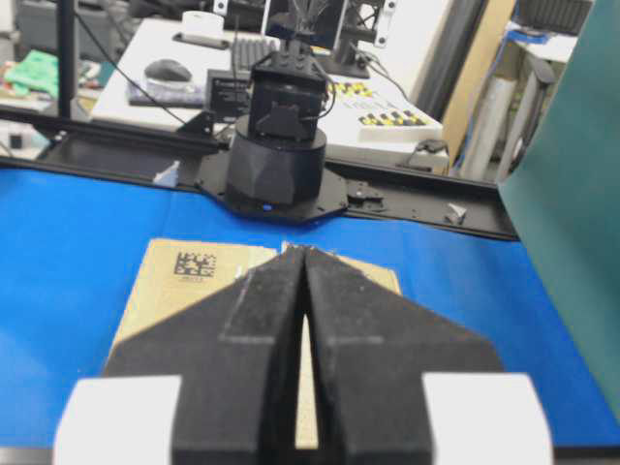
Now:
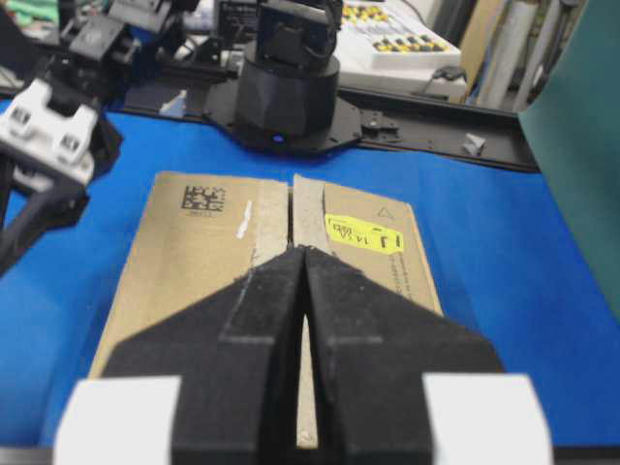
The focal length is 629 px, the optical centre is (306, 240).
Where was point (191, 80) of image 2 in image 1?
[183, 151]
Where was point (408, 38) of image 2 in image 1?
[392, 113]
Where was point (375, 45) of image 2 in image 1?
[360, 119]
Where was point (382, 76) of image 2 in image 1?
[367, 148]
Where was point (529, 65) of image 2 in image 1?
[509, 138]
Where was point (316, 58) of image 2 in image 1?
[305, 131]
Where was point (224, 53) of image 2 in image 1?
[216, 126]
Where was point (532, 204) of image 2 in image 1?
[512, 271]
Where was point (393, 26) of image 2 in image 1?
[378, 102]
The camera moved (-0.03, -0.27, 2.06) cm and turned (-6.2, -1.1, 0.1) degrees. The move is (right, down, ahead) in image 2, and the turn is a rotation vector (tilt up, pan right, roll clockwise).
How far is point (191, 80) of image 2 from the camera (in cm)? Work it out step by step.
In image 1: (183, 151)
Lens distortion: small
With the camera's turn undone = (183, 151) rotated by (6.2, 1.1, -0.1) degrees = (193, 81)
Shift in x = 193 - 191 = 2 px, too small to triangulate
Depth by eye ~ 89.9 cm
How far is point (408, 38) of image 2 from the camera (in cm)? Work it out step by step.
In image 1: (392, 113)
Lens distortion: small
With the camera's turn undone = (392, 113) rotated by (6.2, 1.1, -0.1) degrees = (407, 40)
Shift in y = 40 - 38 = 2 px, too small to triangulate
Depth by eye ~ 128.8 cm
